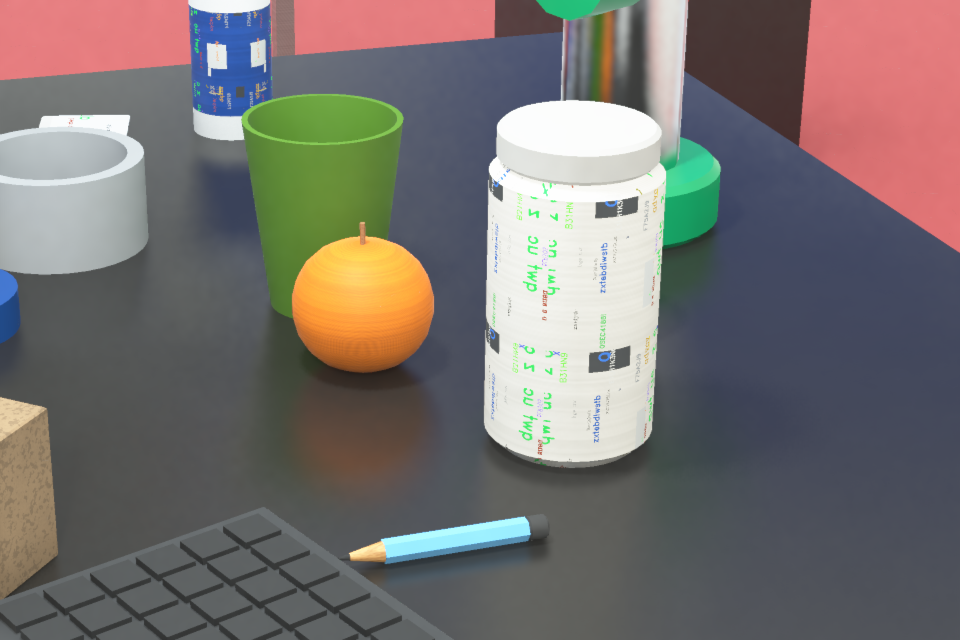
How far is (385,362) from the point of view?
927 millimetres

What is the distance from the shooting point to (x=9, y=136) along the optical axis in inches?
43.08

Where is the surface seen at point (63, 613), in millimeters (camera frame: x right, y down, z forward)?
(-148, 104, 726)

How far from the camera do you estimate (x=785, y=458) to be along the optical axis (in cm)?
87.5

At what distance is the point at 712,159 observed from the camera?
111.9cm

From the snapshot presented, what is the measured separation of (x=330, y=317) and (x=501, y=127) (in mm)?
136

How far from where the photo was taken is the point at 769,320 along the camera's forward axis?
100.8cm

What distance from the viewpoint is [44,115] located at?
1279 millimetres

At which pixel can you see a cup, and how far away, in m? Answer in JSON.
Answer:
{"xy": [318, 177], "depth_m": 0.956}

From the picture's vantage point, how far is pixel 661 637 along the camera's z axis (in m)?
0.745

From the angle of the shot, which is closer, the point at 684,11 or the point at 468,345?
the point at 468,345

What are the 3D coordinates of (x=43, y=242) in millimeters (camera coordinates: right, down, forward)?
(-221, -39, 1038)

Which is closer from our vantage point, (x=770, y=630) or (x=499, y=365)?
(x=770, y=630)

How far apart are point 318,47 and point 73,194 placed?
2.937m

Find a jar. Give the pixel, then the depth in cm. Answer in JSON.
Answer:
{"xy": [573, 282], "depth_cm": 82.3}

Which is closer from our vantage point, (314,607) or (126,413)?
(314,607)

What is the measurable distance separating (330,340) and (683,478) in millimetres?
173

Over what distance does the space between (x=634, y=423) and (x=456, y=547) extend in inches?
4.33

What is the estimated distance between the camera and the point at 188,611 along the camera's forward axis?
724mm
